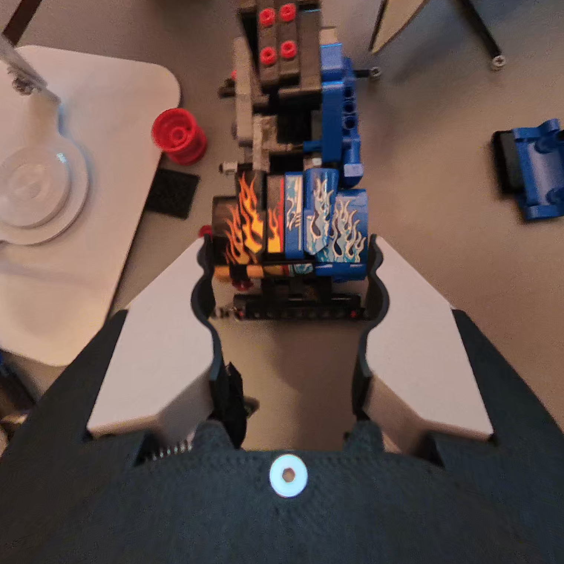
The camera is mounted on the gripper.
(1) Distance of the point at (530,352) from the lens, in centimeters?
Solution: 16 cm
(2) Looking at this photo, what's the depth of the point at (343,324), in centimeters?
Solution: 18 cm
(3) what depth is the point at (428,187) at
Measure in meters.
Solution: 0.18 m
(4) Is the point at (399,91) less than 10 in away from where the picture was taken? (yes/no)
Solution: yes
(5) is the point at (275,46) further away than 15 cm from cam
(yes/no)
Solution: no
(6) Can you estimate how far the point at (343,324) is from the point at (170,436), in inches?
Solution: 5 in
